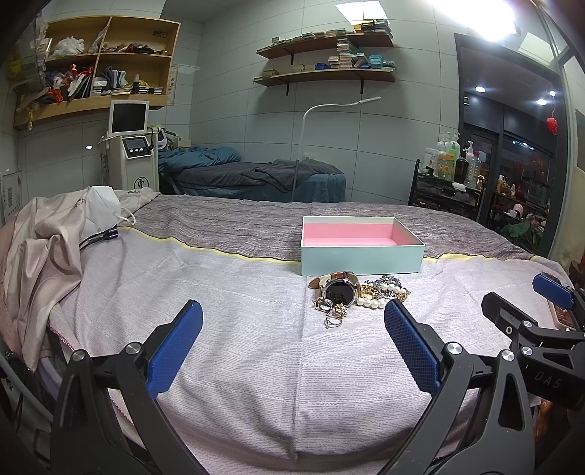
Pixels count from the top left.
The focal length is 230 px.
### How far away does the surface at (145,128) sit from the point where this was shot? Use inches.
53.9 inches

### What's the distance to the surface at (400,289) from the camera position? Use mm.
274 millimeters

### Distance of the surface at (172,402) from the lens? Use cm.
13.2 centimeters

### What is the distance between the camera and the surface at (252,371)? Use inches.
6.9 inches

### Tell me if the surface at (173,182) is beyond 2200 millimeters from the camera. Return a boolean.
False

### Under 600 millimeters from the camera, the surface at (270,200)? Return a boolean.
False

